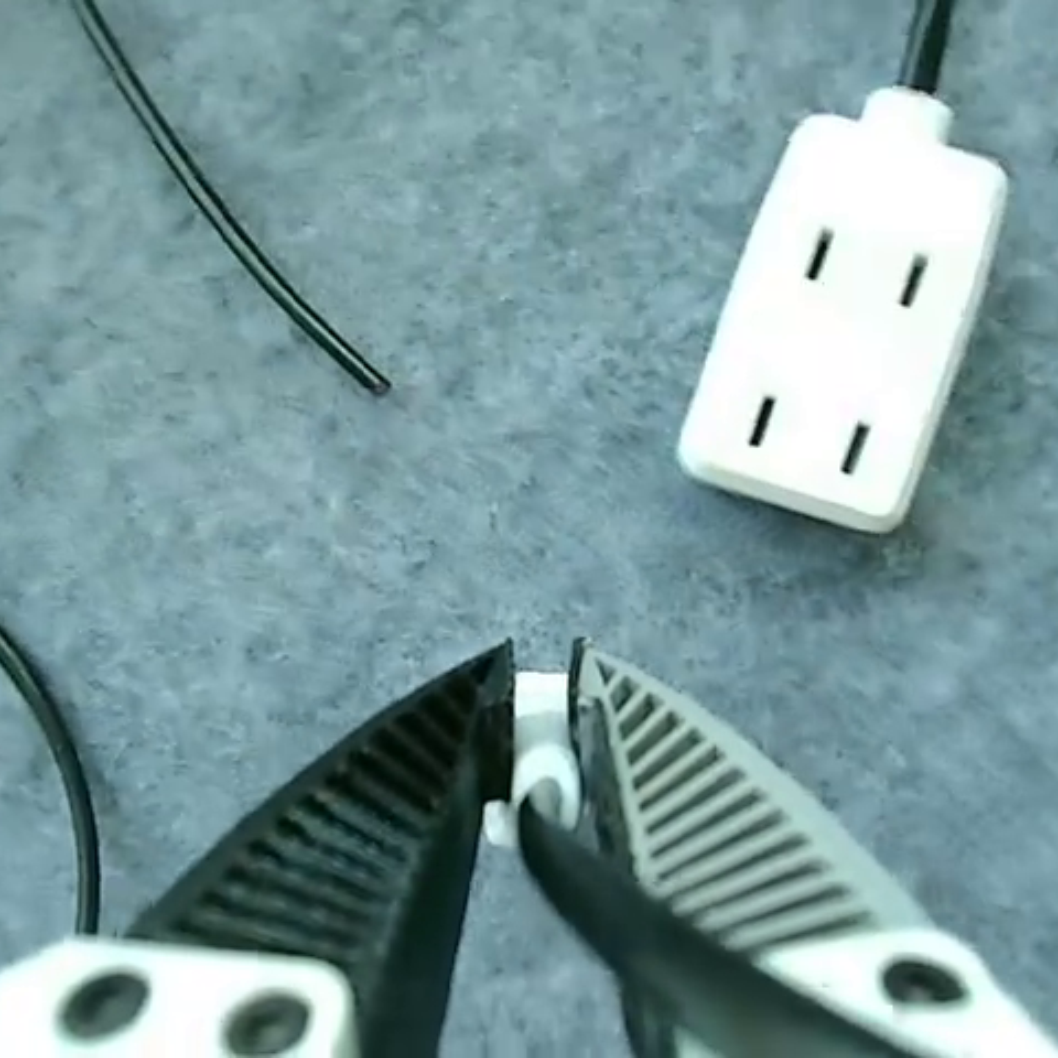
Can you estimate how wide the white outlet block actually is? Answer in metres. Leave out the unit.
=> 0.029
How long does the white outlet block measure from end to end? Answer in metres. Leave out the unit.
=> 0.056
Along the viewing direction, how far away is the white outlet block? Answer in metres. Leave out the unit.
=> 0.124
